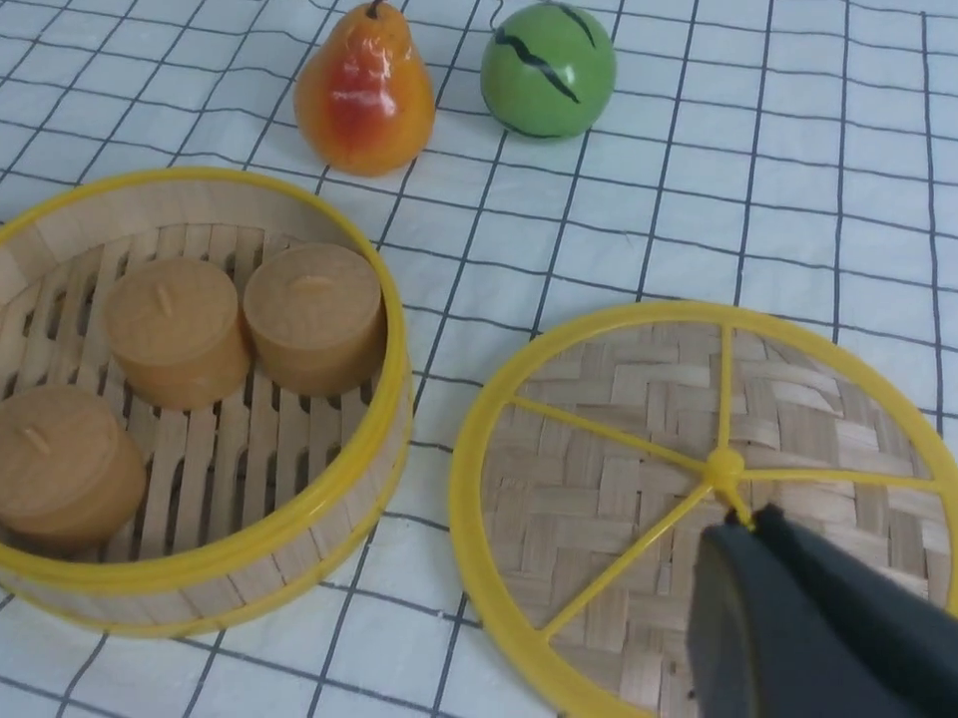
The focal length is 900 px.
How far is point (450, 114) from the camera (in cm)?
57.8
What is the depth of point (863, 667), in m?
0.09
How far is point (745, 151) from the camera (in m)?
0.54
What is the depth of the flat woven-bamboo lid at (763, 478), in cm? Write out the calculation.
True span ≈ 22.0 cm
Endpoints: (460, 571), (932, 427)
Apparent span = √((932 - 460)² + (571 - 427)²) = 493 px
Distance from the camera = focal length × true span / apparent span = 900 × 22.0 / 493 = 40.2 cm
